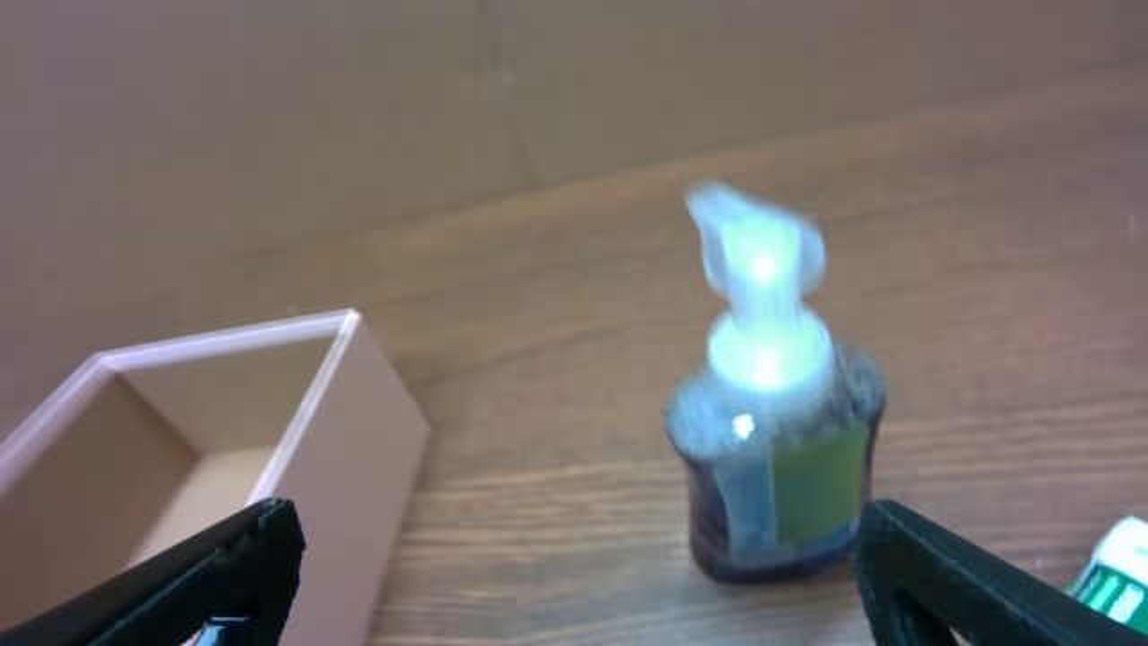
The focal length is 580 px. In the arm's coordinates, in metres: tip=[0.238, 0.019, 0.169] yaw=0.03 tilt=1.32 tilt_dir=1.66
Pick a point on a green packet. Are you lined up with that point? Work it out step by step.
Green packet: pixel (1109, 585)
Going straight down, the gripper lands: below the image
Error right in the image ≈ 0.159 m
Error up in the image ≈ 0.049 m
Image right, in the arm's axes = (cos(yaw), sin(yaw)) = (cos(0.03), sin(0.03)) = (1.000, 0.030)
Image up, in the arm's axes = (-sin(yaw), cos(yaw)) = (-0.030, 1.000)
Move = error right × image right + error up × image up = 0.159 × (1.000, 0.030) + 0.049 × (-0.030, 1.000) = (0.158, 0.054) m
Goal = tip + move = (0.238, 0.019) + (0.158, 0.054) = (0.396, 0.073) m
Distance to move = √(0.158² + 0.054²) = 0.167 m
Lined up (within 0.02 m)? 0.167 ≥ 0.02, so no
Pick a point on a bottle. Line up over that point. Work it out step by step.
Bottle: pixel (775, 413)
Going straight down, the gripper lands: below the image
Error right in the image ≈ 0.052 m
Error up in the image ≈ 0.081 m
Image right, in the arm's axes = (cos(yaw), sin(yaw)) = (cos(0.03), sin(0.03)) = (1.000, 0.030)
Image up, in the arm's axes = (-sin(yaw), cos(yaw)) = (-0.030, 1.000)
Move = error right × image right + error up × image up = 0.052 × (1.000, 0.030) + 0.081 × (-0.030, 1.000) = (0.050, 0.083) m
Goal = tip + move = (0.238, 0.019) + (0.050, 0.083) = (0.288, 0.102) m
Distance to move = √(0.050² + 0.083²) = 0.097 m
Lined up already (within 0.02 m)? 0.097 ≥ 0.02, so no
